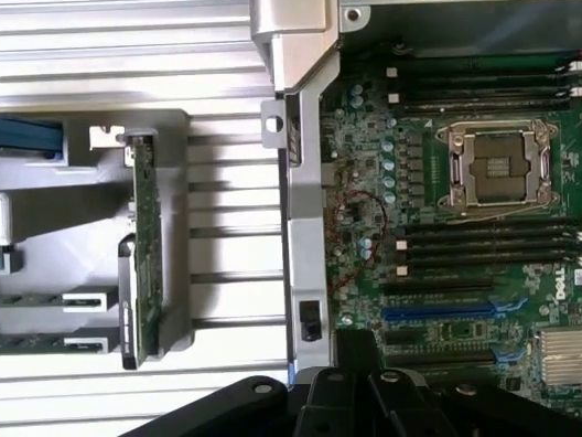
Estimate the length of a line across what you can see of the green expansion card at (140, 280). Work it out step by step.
Physical size ≈ 15.9 cm
Edge pixels: (138, 136), (142, 361)
Size in the image = √((142 − 138)² + (361 − 136)²) = 225 px
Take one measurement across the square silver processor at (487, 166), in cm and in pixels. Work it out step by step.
Physical size ≈ 8.2 cm
Edge pixels: (450, 168), (549, 163)
Size in the image = √((549 − 450)² + (168 − 163)²) = 99 px
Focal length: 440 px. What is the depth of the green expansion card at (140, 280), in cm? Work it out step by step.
Depth = focal length × physical size ÷ size in the image = 440 × 15.9 ÷ 225 = 31.1 cm
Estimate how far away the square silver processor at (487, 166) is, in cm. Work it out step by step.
Depth = focal length × physical size ÷ size in the image = 440 × 8.2 ÷ 99 = 36.4 cm
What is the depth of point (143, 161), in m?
0.308
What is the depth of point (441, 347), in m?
0.361
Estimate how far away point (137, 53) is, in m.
0.373
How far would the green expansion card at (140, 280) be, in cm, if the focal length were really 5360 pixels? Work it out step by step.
Depth = focal length × physical size ÷ size in the image = 5360 × 15.9 ÷ 225 = 378.8 cm
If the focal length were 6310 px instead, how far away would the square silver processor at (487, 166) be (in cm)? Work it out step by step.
Depth = focal length × physical size ÷ size in the image = 6310 × 8.2 ÷ 99 = 522.6 cm
